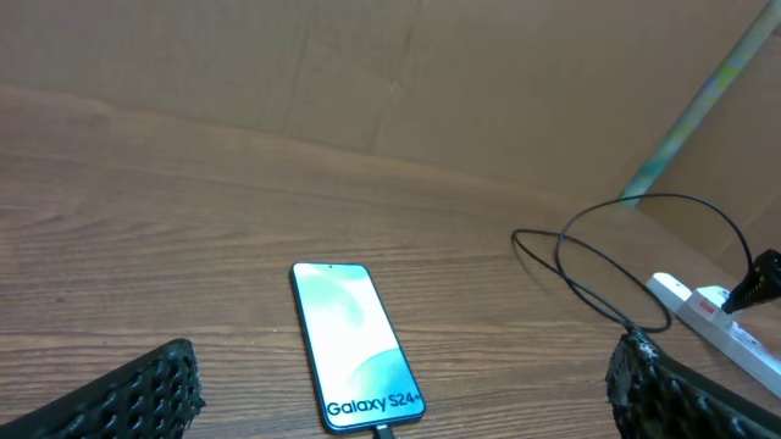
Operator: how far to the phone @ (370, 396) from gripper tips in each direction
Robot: Left 1.4 centimetres, down 15.7 centimetres, forward 12.0 centimetres
